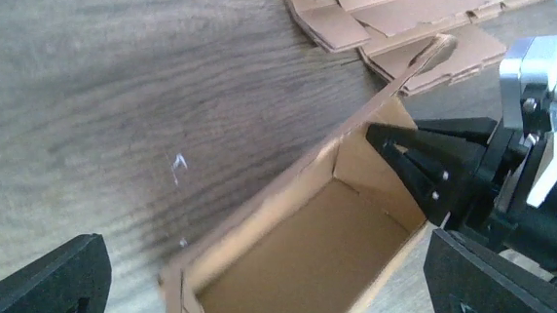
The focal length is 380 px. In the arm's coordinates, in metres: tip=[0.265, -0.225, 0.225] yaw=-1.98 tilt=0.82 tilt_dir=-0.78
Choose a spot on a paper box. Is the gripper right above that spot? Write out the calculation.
Paper box: pixel (295, 265)
Where the gripper would land: (165, 245)
Gap right in the image: about 0.096 m
Gap up in the image: about -0.016 m
Image right, in the arm's axes = (cos(yaw), sin(yaw)) = (cos(-1.98), sin(-1.98)) = (-0.398, -0.917)
Image up, in the arm's axes = (-sin(yaw), cos(yaw)) = (0.917, -0.398)
Move = gap right * image right + gap up * image up = 0.096 * (-0.398, -0.917) + (-0.016) * (0.917, -0.398) = (-0.053, -0.082) m
Target = tip + move = (0.265, -0.225) + (-0.053, -0.082) = (0.212, -0.307) m
Distance to move = sqrt((-0.053)^2 + (-0.082)^2) = 0.098 m
Lined up (within 0.02 m)? 0.098 >= 0.02, so no
